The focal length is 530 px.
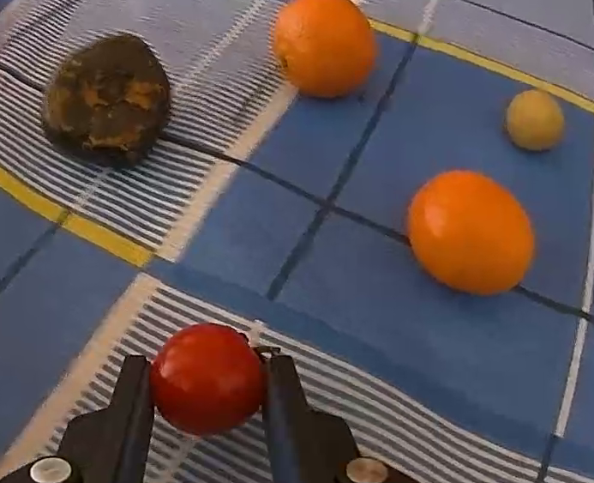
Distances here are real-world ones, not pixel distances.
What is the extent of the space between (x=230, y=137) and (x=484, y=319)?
4.31 inches

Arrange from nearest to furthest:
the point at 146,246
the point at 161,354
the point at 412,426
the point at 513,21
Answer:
1. the point at 161,354
2. the point at 412,426
3. the point at 146,246
4. the point at 513,21

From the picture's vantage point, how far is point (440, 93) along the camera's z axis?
21.1 cm

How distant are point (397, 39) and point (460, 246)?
0.417 ft

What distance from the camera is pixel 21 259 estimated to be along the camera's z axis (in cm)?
15.6

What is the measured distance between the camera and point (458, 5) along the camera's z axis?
0.814 ft

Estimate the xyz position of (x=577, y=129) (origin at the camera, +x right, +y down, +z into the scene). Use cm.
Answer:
(12.4, -4.7, 20.3)

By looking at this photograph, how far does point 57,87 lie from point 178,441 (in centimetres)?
12.5

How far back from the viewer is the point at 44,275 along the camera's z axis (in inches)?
6.03

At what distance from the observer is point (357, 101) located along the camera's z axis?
0.674 feet

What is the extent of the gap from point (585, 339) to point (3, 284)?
18.9 cm

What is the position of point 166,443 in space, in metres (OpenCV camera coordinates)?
(-0.032, 0.052, 0.126)

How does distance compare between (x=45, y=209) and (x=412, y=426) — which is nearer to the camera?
(x=412, y=426)

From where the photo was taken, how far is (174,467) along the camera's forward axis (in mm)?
122

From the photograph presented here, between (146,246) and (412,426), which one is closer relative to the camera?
(412,426)

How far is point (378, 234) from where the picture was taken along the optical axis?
0.17 metres

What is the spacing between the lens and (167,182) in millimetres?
178
